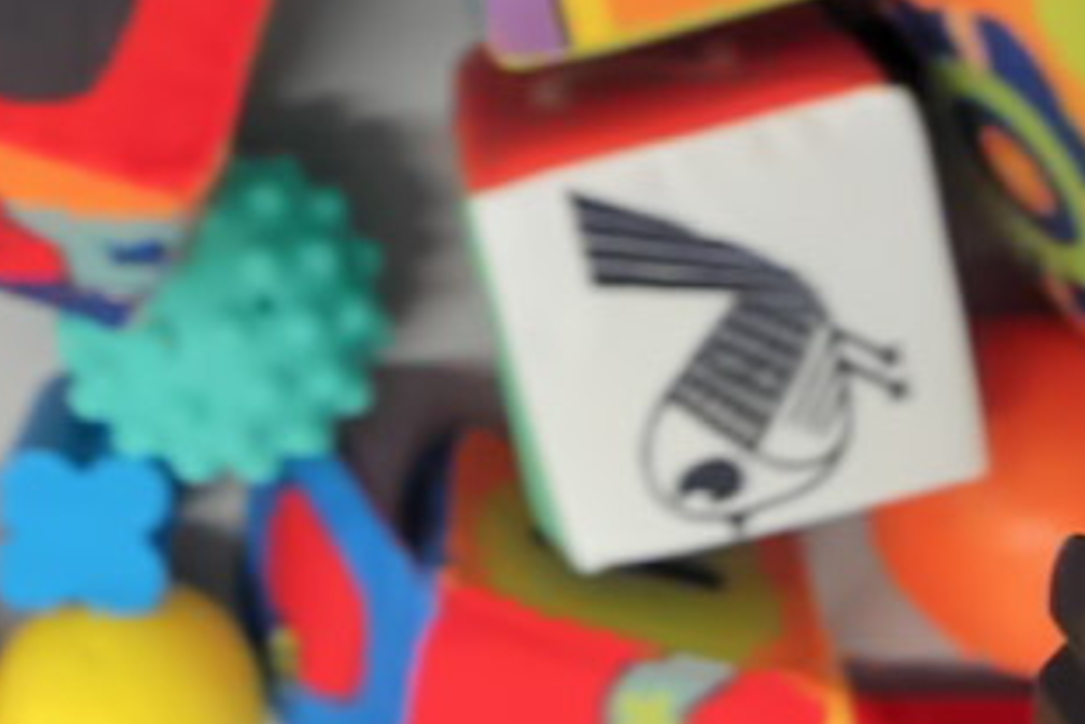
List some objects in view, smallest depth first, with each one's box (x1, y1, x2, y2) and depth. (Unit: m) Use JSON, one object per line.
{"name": "soft fabric cube", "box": [458, 17, 984, 570], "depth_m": 0.311}
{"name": "teal spiky ball", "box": [60, 157, 392, 483], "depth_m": 0.336}

